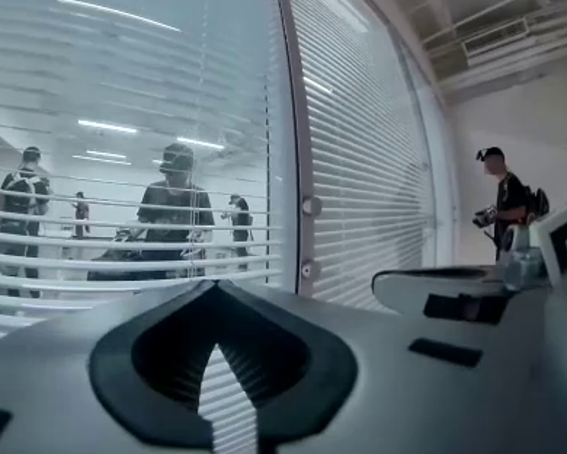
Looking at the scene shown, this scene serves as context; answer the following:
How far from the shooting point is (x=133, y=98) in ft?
0.563

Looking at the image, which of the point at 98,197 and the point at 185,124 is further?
the point at 185,124

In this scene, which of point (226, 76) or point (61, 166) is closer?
point (61, 166)

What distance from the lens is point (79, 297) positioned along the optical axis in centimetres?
15.4

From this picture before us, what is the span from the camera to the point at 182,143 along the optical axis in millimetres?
221

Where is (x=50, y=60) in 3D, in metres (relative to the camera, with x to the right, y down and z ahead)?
(-0.228, -0.164, 0.096)

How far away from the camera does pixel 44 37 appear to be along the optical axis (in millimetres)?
82

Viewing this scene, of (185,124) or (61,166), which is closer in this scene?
(61,166)

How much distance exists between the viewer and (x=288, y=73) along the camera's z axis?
0.331 meters

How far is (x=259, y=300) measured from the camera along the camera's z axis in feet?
0.303

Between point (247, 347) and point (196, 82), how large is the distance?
0.286 m

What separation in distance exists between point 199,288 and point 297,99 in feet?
1.134

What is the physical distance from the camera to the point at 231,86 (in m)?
0.263

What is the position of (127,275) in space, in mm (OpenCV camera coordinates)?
(-154, 58, 189)

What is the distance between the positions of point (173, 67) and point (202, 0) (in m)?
0.153

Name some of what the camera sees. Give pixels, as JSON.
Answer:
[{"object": "bystander", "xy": [505, 201]}]

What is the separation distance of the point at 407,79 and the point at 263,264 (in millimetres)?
1197

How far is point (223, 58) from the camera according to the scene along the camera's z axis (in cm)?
24.9
